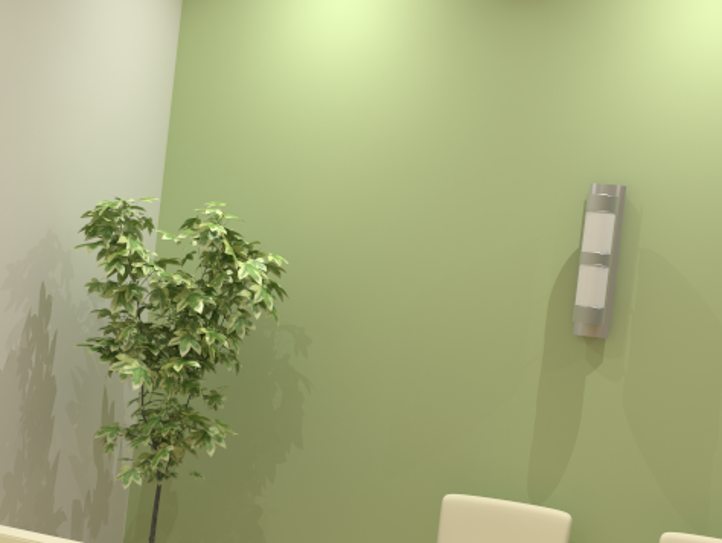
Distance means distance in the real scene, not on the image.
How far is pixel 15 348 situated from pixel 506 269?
1.92 meters

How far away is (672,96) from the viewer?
520cm

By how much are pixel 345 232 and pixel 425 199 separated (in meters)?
0.37

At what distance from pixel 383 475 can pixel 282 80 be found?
171cm

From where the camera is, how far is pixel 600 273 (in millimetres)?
5114

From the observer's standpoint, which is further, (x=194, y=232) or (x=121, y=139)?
(x=121, y=139)

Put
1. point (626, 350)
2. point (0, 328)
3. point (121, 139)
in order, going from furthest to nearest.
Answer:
point (121, 139)
point (626, 350)
point (0, 328)

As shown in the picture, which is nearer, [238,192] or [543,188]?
[543,188]

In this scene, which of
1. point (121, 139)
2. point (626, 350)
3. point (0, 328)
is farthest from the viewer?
point (121, 139)

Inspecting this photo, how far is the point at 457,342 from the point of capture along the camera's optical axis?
5424 mm

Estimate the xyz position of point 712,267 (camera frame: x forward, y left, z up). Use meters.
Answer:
(5.12, -1.29, 0.01)

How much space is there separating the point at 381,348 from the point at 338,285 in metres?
0.32

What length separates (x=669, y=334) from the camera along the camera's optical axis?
5.15 metres

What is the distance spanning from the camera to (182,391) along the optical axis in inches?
201

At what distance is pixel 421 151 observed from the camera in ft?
18.1

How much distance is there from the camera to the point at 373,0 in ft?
18.4

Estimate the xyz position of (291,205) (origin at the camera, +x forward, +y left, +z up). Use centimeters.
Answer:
(569, 29, 28)

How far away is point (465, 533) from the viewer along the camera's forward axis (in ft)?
17.0

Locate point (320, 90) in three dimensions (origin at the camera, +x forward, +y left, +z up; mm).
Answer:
(5675, 171, 752)

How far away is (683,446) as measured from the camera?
5115 mm

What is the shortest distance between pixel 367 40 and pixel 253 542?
2150mm

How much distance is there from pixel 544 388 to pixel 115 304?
5.54ft

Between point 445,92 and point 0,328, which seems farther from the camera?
point 445,92
